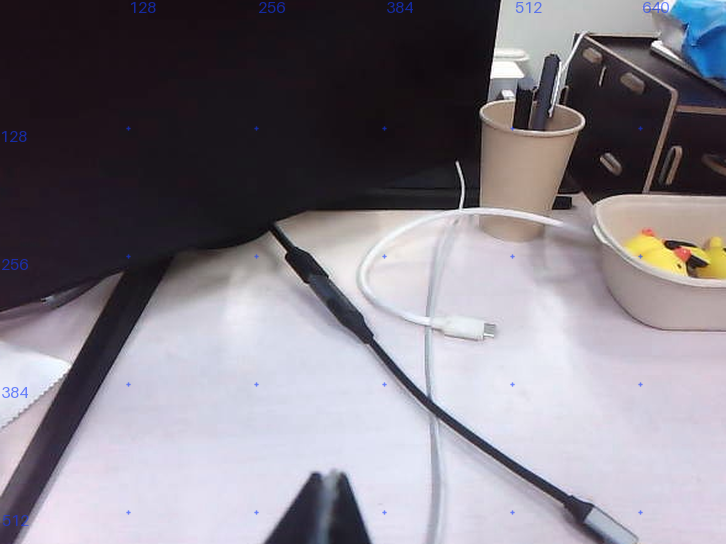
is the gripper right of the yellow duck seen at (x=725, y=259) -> no
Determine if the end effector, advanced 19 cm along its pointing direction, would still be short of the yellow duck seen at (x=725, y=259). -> yes
